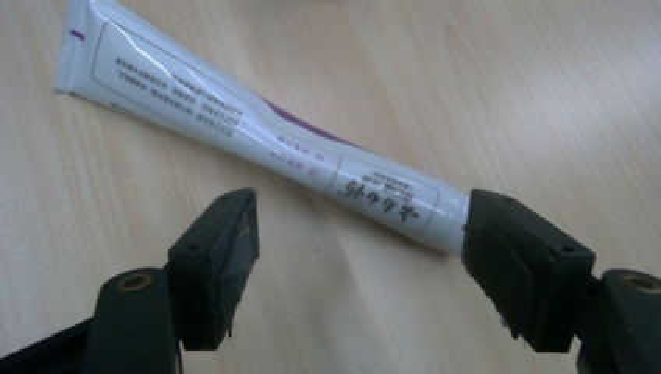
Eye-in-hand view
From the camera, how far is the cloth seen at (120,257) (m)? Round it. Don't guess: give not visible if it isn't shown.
not visible
